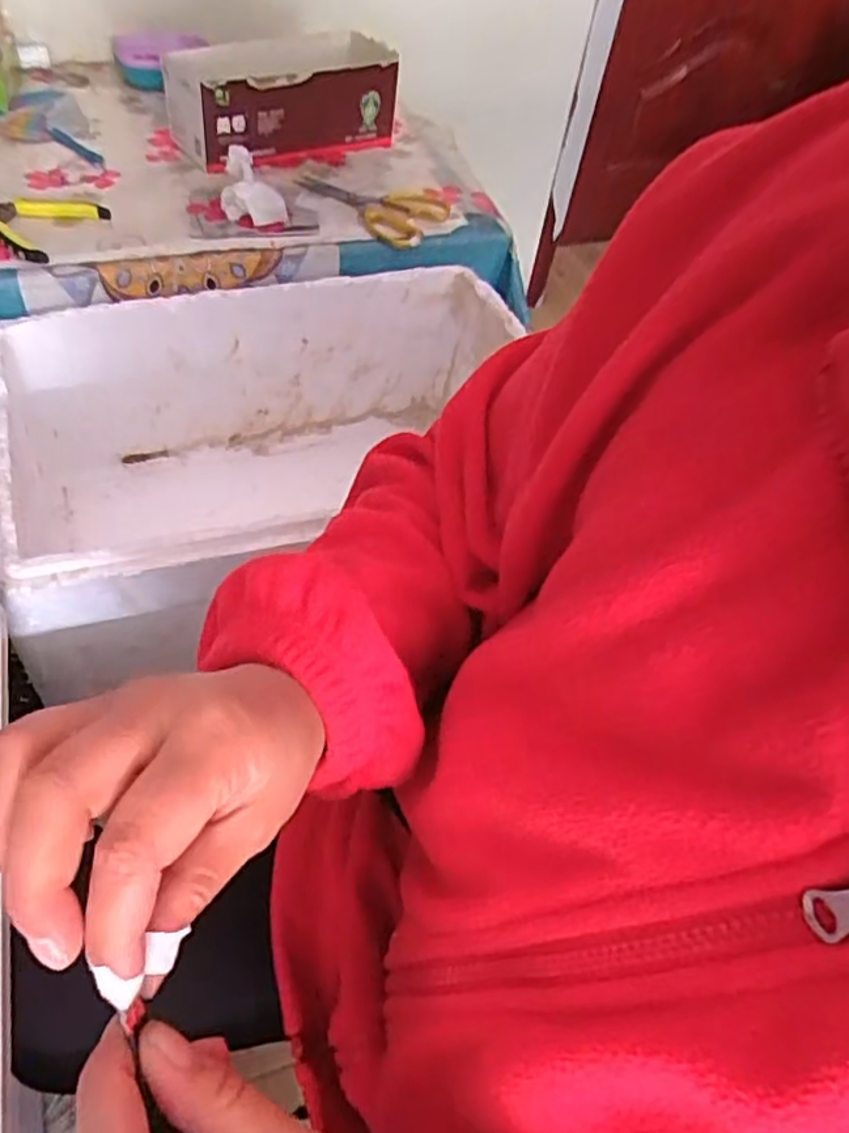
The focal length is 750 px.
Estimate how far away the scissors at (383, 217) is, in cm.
84.4
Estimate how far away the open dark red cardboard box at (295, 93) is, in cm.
90.6
